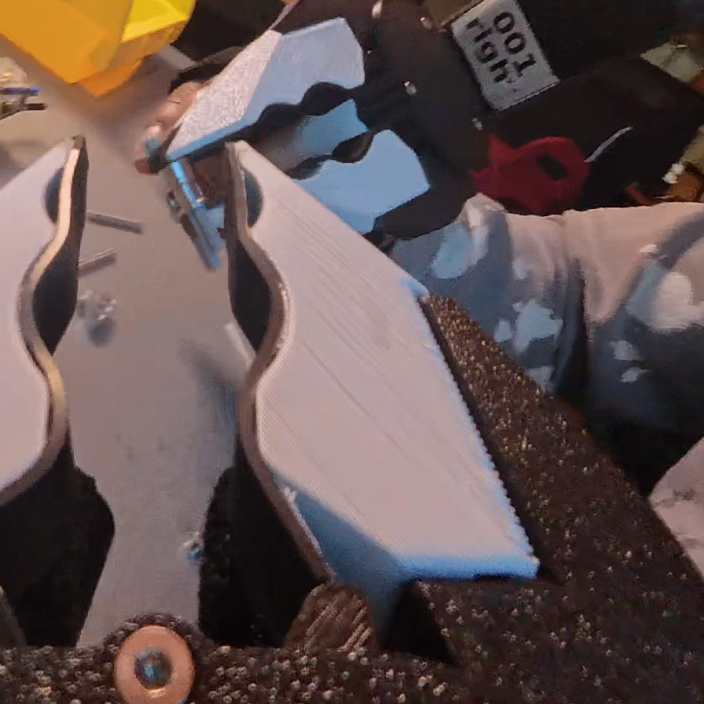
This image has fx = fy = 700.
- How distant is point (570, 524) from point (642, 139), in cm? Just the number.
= 153.7
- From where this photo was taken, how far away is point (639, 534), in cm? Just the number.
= 7.9
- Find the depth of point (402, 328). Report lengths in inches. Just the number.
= 3.8
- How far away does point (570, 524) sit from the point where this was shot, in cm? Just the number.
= 7.8
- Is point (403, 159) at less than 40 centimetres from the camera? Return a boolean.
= True
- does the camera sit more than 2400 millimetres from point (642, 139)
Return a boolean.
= False
